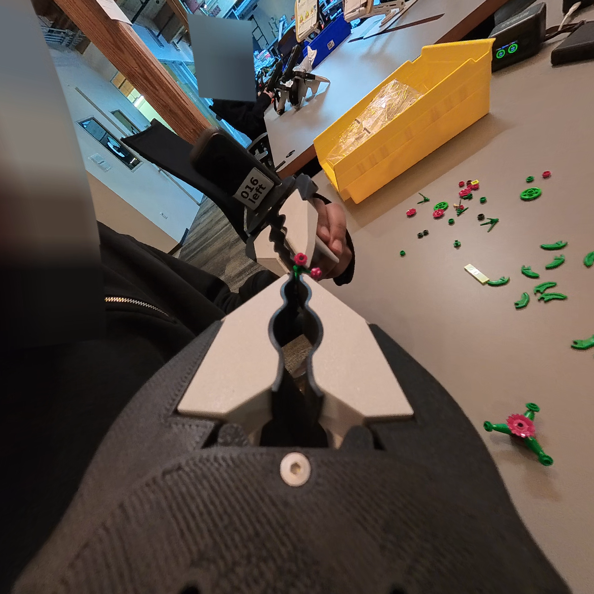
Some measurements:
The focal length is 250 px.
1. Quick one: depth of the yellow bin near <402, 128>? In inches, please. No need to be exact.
About 17 in from the camera.
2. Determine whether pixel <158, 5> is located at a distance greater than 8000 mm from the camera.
No.
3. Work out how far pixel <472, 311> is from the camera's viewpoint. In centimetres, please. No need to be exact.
It's 27 cm away.
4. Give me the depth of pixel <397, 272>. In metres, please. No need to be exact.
Around 0.36 m.
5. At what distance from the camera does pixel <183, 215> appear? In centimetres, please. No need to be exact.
Maybe 464 cm.
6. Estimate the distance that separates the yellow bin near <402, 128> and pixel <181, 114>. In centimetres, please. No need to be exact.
~165 cm
